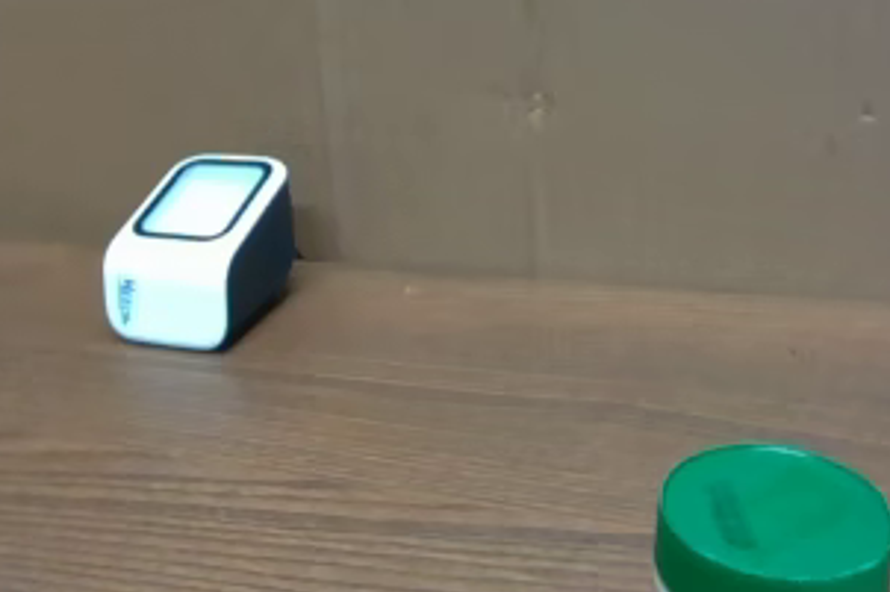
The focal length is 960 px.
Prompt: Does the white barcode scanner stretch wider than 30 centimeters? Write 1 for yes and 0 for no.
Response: 0

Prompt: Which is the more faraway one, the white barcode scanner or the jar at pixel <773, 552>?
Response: white barcode scanner

